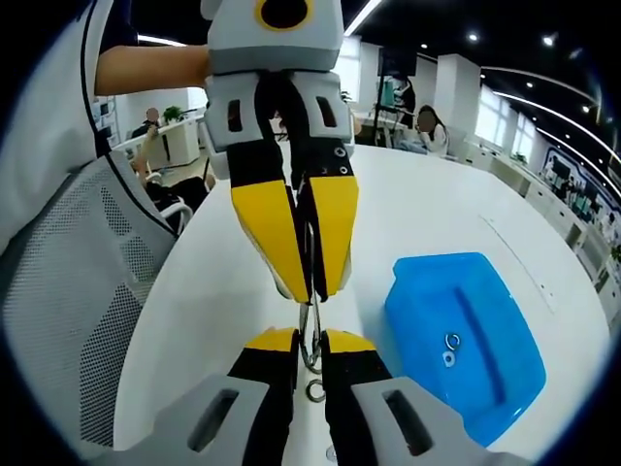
How far does the spot at 458,104 lie from the point of view of this shot, in centimetres? I'd estimate 249 cm.
i need the depth for the spot at 154,208
Report lengths in centimetres. The spot at 154,208 sits about 22 cm away.
How far does the spot at 416,259 lie from the point of view of this shot, in centimetres? Close to 16 cm.
what depth is the spot at 364,241 at
Report lengths in centimetres. 26 cm or so.
Estimate the distance from the camera to the spot at 465,167. Report lengths in centimetres. Roughly 70 cm from the viewpoint.
How far from the spot at 465,167 is the spot at 364,241, in centimetres? Around 83 cm.
